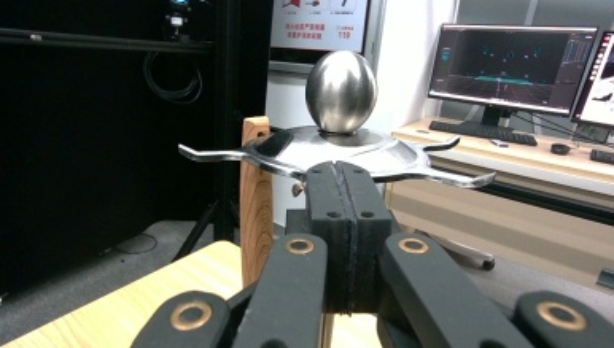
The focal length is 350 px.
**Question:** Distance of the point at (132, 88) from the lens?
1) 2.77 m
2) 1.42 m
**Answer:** 2

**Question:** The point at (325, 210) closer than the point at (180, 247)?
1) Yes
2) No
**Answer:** 1

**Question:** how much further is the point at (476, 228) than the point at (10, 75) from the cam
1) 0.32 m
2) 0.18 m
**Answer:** 1

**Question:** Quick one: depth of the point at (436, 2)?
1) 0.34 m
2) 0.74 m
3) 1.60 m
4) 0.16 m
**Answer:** 3

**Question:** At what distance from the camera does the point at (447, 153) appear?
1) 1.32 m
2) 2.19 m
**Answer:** 1

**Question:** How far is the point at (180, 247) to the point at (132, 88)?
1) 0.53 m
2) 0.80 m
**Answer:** 2

